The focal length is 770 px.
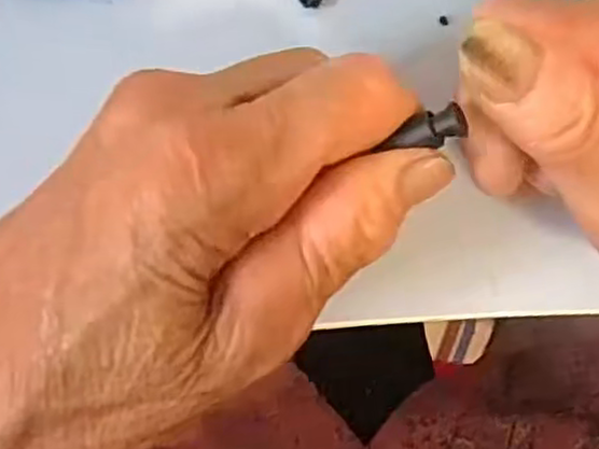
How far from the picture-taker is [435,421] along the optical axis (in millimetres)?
370

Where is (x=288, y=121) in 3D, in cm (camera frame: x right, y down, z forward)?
(-0.2, -2.0, 15.2)

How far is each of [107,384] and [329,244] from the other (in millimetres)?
48

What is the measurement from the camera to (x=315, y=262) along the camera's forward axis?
161 millimetres

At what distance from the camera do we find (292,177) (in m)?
0.152

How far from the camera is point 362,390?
45.0 centimetres

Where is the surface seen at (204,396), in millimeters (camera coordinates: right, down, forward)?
(-18, 34, 164)

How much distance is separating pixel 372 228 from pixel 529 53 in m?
0.048

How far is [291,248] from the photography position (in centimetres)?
16.1

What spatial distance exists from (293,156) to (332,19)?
0.093 meters

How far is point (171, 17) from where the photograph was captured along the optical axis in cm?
24.2

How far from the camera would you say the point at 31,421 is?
0.159 m

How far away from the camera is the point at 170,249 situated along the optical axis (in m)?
0.148

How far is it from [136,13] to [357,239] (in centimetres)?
12.1

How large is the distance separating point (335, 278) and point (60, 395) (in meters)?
0.055

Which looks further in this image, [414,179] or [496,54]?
[414,179]

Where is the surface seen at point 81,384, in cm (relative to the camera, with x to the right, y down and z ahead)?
(-3.9, 2.9, 15.6)

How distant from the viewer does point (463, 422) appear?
368mm
